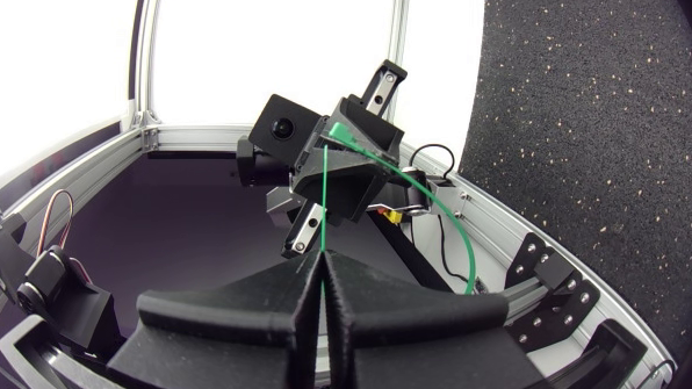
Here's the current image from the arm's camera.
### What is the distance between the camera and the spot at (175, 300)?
3.8 centimeters

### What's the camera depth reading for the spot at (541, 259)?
29.1 centimeters

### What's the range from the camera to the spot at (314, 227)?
18.9 centimeters

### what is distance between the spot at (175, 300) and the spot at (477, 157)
51.7 centimeters

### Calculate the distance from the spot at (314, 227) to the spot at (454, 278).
45.5 centimeters

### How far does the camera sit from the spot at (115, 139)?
43.1 centimeters

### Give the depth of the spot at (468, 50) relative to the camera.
45.9 centimeters

